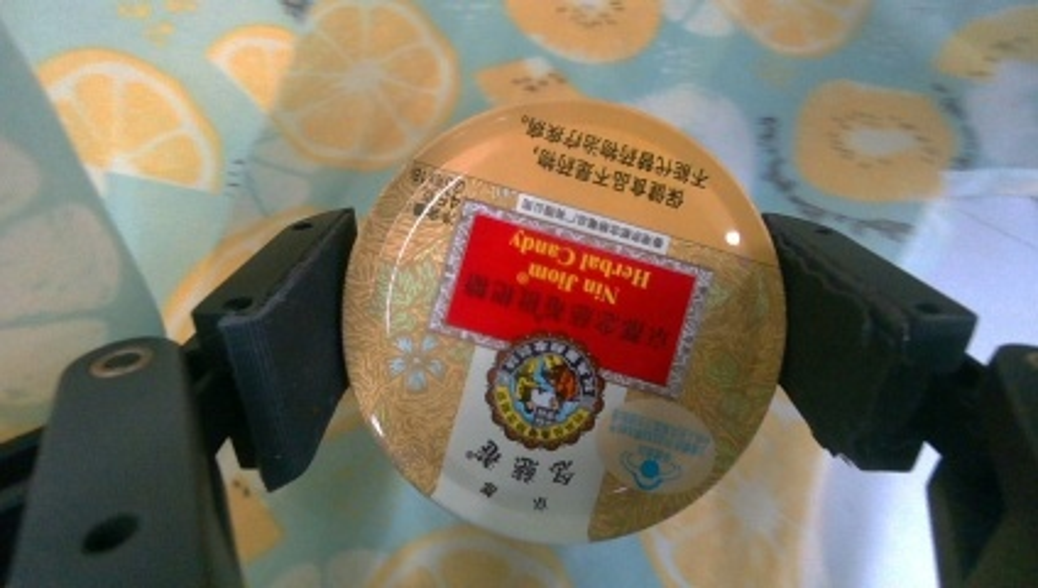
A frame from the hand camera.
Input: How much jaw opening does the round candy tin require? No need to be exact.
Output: That'd be about 6 cm.
